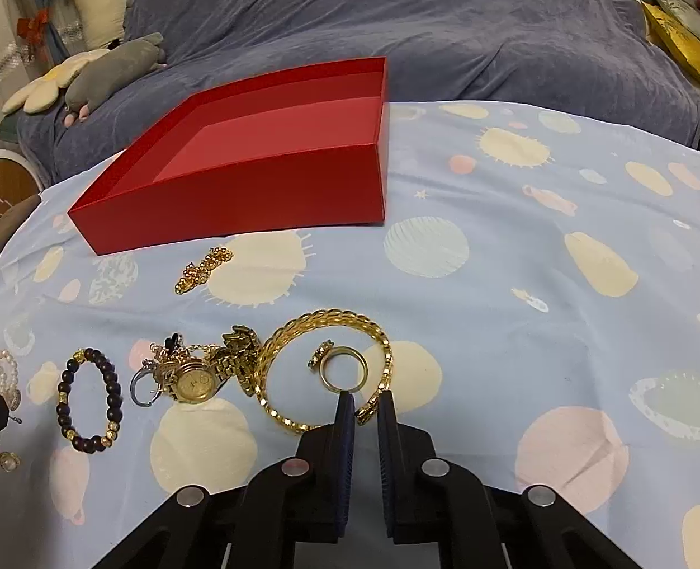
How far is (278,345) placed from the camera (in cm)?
15.2

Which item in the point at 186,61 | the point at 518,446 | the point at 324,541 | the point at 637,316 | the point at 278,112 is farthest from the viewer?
the point at 186,61

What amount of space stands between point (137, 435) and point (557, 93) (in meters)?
0.90

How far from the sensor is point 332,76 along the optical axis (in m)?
0.33

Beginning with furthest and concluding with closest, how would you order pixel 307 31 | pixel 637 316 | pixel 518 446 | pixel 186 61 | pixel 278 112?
pixel 186 61 → pixel 307 31 → pixel 278 112 → pixel 637 316 → pixel 518 446

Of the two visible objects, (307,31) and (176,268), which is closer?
(176,268)

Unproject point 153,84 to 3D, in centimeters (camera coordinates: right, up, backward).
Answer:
(-58.3, 60.2, -77.2)

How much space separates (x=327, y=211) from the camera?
190mm

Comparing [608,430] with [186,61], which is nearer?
[608,430]

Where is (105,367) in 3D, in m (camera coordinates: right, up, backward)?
(-0.139, -0.044, -0.154)

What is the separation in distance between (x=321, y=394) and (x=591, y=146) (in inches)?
12.63

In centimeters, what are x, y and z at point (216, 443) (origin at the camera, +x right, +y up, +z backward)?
(-5.6, -6.4, -12.3)

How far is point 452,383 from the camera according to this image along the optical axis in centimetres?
12.9

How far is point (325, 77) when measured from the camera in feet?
1.09

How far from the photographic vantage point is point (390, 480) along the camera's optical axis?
75 mm

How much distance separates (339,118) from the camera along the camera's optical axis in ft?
1.02

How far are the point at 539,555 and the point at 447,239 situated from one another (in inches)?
6.34

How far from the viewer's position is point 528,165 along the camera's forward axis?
22.8 cm

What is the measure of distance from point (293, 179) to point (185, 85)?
830 millimetres

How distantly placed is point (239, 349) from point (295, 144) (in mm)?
209

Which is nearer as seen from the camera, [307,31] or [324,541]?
[324,541]

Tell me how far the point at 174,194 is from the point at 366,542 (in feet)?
0.67

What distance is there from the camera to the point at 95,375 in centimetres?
15.3
